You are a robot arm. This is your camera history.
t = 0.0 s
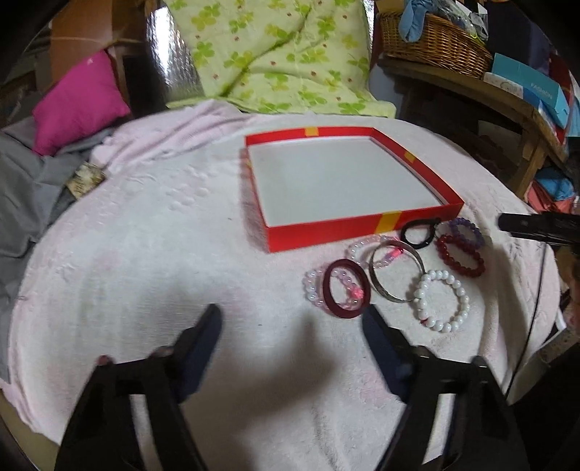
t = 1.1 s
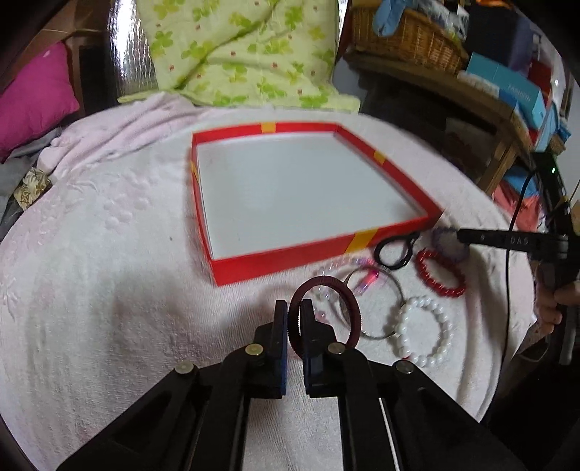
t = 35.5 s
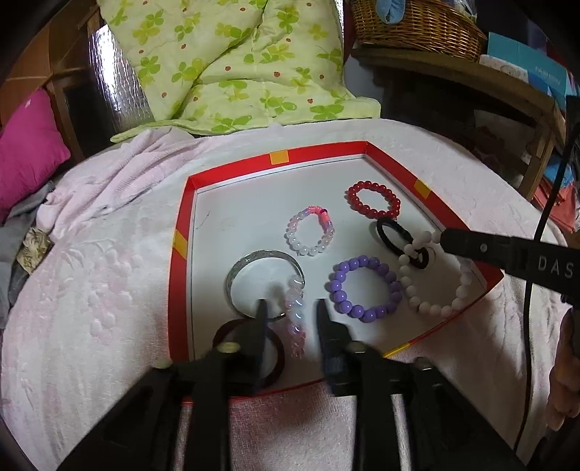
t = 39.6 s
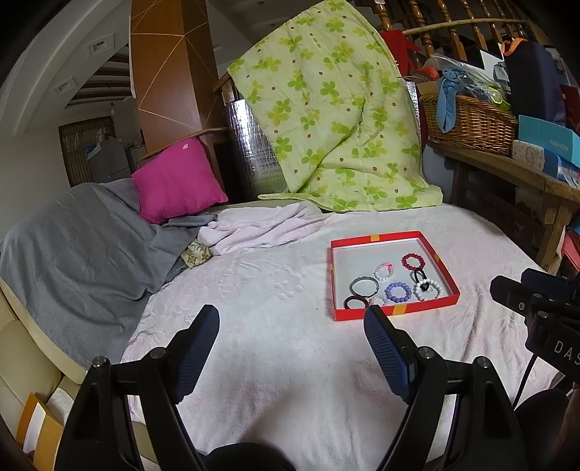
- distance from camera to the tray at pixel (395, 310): 377 millimetres
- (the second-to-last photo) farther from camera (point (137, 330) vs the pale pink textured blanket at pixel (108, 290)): the pale pink textured blanket at pixel (108, 290)
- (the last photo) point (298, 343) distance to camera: 385 millimetres
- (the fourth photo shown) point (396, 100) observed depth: 833 millimetres
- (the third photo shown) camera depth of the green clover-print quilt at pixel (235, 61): 522 millimetres
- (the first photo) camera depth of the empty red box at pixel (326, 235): 215 millimetres
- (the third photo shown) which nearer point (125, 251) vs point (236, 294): point (236, 294)
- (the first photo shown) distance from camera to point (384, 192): 279 millimetres
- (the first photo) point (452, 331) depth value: 153 millimetres
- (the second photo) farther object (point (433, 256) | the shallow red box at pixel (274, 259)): point (433, 256)
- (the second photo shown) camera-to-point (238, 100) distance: 546 millimetres
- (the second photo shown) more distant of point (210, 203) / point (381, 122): point (381, 122)
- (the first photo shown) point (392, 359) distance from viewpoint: 73 millimetres
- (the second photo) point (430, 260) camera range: 210 millimetres
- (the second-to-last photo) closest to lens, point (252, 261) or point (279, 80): point (252, 261)
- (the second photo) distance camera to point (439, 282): 189 millimetres
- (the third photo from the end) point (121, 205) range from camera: 214 millimetres
